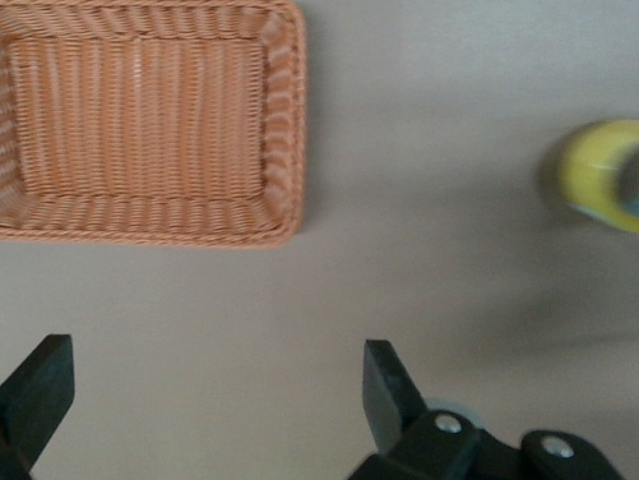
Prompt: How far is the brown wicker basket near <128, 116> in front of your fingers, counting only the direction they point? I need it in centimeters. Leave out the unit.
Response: 38.8

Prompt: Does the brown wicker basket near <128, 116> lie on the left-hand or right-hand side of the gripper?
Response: left

